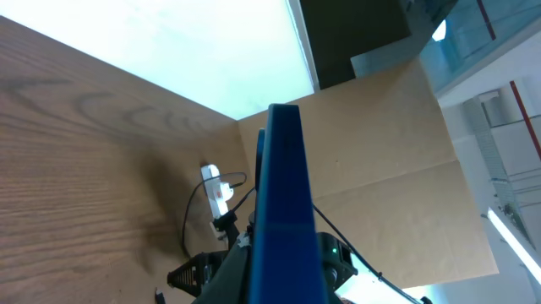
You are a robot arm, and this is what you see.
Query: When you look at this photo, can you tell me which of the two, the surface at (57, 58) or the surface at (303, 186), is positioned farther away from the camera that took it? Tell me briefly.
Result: The surface at (57, 58) is deeper.
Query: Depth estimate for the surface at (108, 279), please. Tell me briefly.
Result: 393 millimeters.
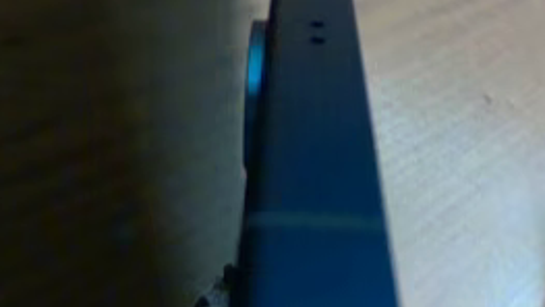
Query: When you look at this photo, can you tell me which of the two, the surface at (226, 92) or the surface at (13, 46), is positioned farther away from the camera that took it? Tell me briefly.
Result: The surface at (226, 92) is deeper.
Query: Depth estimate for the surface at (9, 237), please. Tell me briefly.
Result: 77 millimeters.
